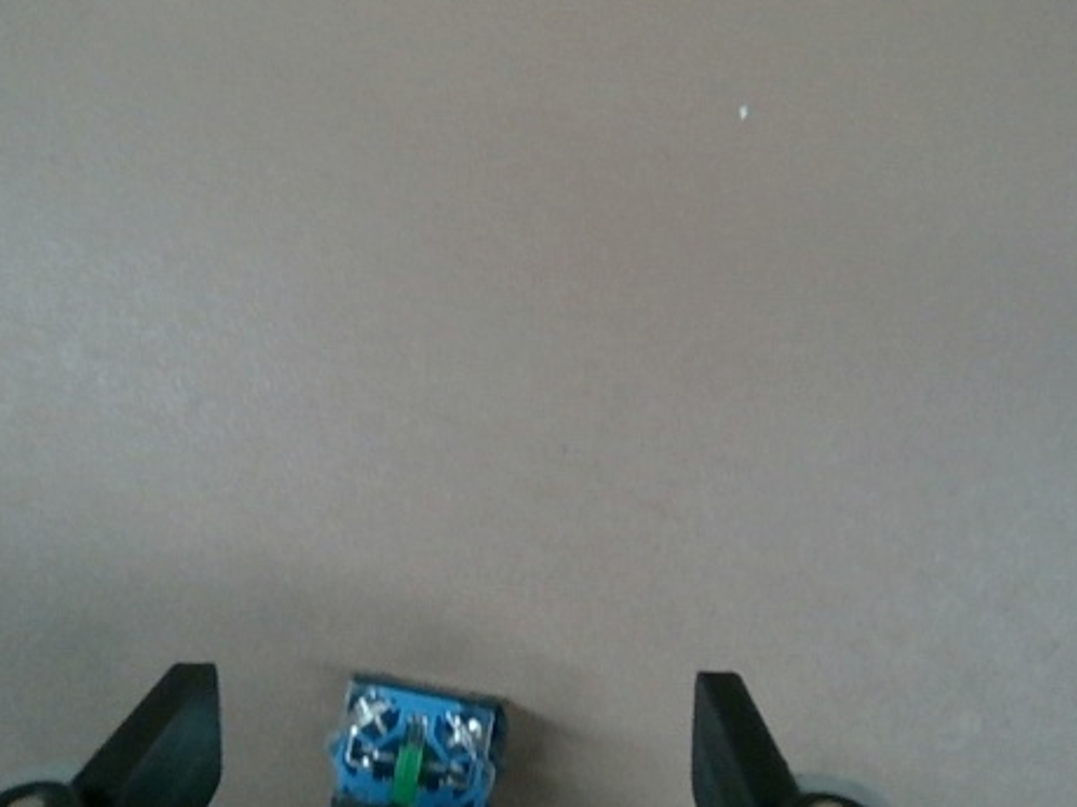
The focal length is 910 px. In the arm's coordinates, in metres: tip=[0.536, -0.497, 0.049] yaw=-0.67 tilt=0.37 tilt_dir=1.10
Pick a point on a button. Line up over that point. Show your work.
Button: pixel (416, 782)
Spot straight below the gripper: (476, 718)
Offset right in the picture ≈ -0.012 m
Offset up in the picture ≈ -0.012 m
Picture right, in the arm's axes = (cos(yaw), sin(yaw)) = (cos(-0.67), sin(-0.67)) = (0.784, -0.621)
Picture up, in the arm's axes = (-sin(yaw), cos(yaw)) = (0.621, 0.784)
Move = offset right × picture right + offset up × picture up = -0.012 × (0.784, -0.621) + (-0.012) × (0.621, 0.784) = (-0.017, -0.002) m
Target = tip + move = (0.536, -0.497) + (-0.017, -0.002) = (0.519, -0.499) m
Distance to move = √((-0.017)² + (-0.002)²) = 0.017 m
Lined up already (within 0.02 m)? 0.017 < 0.02, so yes
